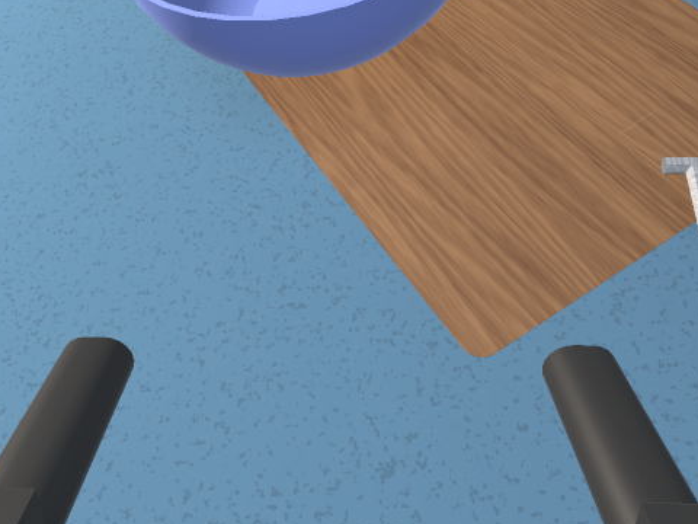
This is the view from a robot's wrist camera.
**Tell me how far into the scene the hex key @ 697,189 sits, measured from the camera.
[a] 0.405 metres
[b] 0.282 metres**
[b] 0.282 metres

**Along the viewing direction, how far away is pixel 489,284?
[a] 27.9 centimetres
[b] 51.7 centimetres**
[a] 27.9 centimetres

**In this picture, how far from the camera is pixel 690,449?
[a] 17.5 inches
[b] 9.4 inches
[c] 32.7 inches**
[b] 9.4 inches

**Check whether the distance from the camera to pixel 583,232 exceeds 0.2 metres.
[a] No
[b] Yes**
[b] Yes

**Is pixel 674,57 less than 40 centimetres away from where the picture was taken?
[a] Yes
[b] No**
[a] Yes

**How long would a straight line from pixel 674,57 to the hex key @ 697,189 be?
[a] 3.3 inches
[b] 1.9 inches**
[a] 3.3 inches

